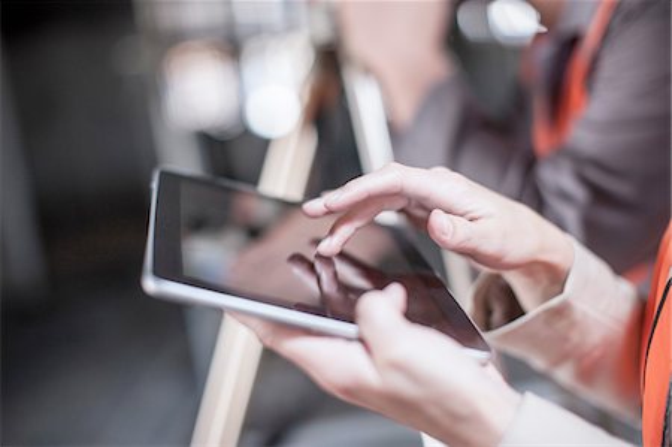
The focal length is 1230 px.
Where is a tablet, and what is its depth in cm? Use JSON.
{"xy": [282, 260], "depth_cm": 72.5}
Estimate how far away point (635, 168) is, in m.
0.807
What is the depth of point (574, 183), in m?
0.813
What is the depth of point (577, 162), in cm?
81.6
